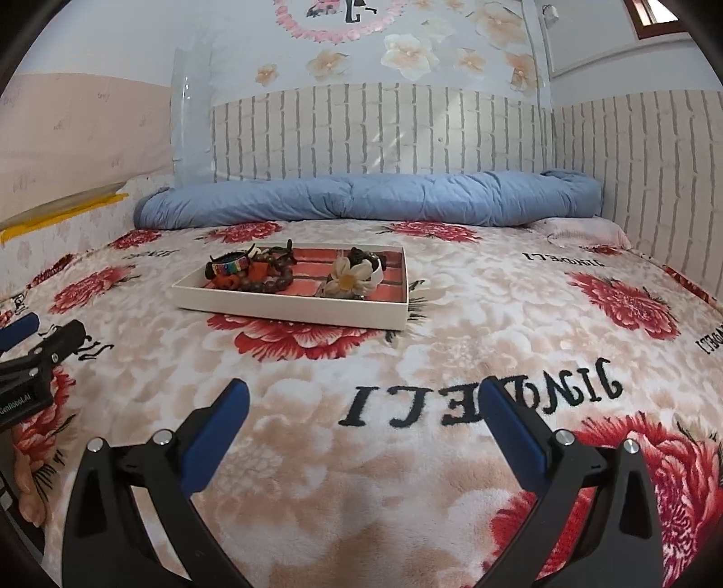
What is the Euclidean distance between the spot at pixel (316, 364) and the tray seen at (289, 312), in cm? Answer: 8.8 centimetres
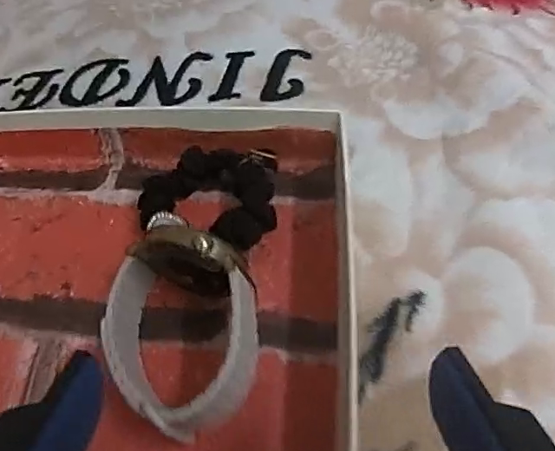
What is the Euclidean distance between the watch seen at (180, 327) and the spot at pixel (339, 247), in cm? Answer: 7.3 centimetres
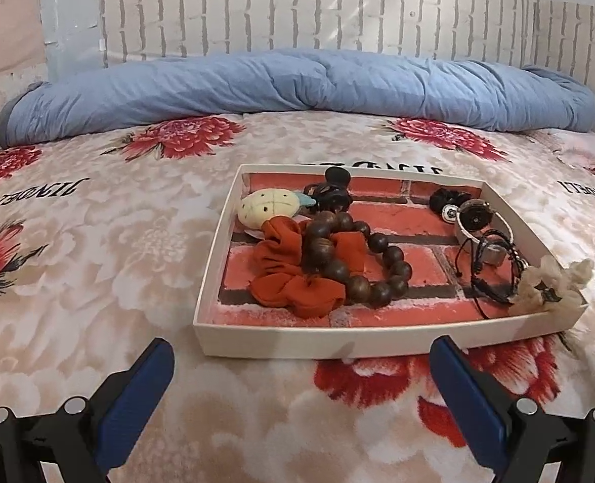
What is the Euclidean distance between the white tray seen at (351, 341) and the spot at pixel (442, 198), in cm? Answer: 26.1 centimetres
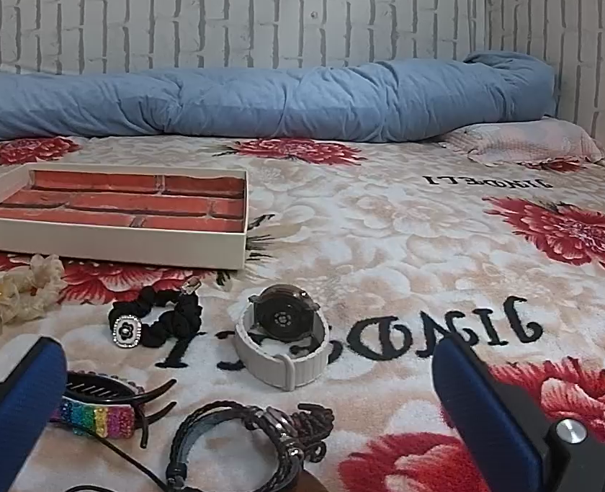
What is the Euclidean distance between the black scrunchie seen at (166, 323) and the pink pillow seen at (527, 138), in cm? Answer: 97.2 centimetres
